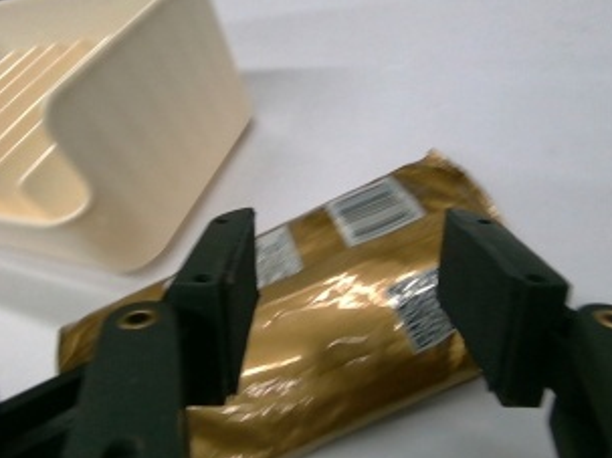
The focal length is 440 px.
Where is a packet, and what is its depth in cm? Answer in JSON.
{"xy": [356, 350], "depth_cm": 13.1}
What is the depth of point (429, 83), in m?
0.235
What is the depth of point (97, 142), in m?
0.164
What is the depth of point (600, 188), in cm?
16.5
